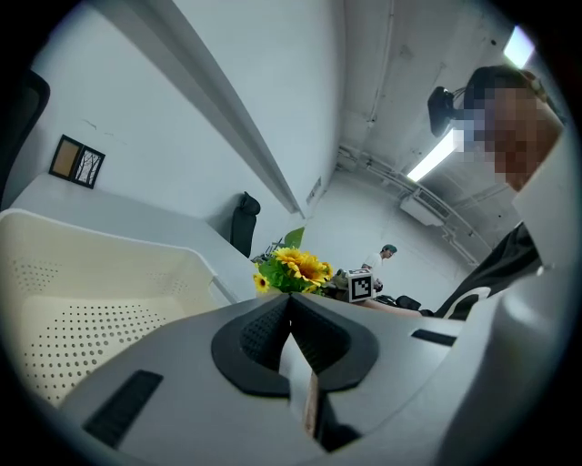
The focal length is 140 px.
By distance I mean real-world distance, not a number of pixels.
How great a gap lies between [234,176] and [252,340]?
114.5 cm

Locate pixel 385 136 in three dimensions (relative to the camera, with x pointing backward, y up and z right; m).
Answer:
(-1.790, 1.577, 1.604)

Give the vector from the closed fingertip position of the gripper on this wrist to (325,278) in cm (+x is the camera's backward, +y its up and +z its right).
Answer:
(-17.1, -5.4, 6.6)

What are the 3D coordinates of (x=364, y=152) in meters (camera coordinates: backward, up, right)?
(-2.240, 1.461, 1.407)

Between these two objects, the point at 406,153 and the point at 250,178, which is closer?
the point at 250,178

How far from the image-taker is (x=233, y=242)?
1037 mm

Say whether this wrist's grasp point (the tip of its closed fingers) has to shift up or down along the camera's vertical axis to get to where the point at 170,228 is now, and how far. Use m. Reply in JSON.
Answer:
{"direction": "up", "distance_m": 0.053}

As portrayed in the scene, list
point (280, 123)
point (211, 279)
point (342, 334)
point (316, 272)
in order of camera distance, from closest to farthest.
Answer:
point (342, 334) → point (211, 279) → point (316, 272) → point (280, 123)

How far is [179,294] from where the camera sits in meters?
0.244

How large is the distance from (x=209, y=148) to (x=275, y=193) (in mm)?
1043

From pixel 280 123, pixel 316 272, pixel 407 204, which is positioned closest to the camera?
pixel 316 272

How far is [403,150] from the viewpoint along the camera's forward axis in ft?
5.895

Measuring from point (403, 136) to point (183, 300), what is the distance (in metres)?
2.928

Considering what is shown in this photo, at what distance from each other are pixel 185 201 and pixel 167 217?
20.5cm

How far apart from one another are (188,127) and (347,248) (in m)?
3.127

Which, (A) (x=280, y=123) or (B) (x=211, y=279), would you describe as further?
(A) (x=280, y=123)

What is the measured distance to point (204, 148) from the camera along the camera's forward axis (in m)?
0.677

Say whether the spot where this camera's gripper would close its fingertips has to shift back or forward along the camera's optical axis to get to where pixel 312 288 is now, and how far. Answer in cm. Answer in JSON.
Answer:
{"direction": "forward", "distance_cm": 13.3}

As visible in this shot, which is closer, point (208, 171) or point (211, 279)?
point (211, 279)

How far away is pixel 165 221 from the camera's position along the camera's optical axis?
54.7 centimetres

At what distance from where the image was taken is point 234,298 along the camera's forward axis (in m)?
0.215

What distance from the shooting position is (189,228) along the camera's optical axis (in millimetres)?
670

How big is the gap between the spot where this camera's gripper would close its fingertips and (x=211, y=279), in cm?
21.2

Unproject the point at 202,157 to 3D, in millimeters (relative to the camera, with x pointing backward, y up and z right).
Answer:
(-701, 435, -538)

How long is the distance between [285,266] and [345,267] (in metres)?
2.947

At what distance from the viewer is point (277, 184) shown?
1.642m

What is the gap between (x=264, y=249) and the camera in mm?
2338
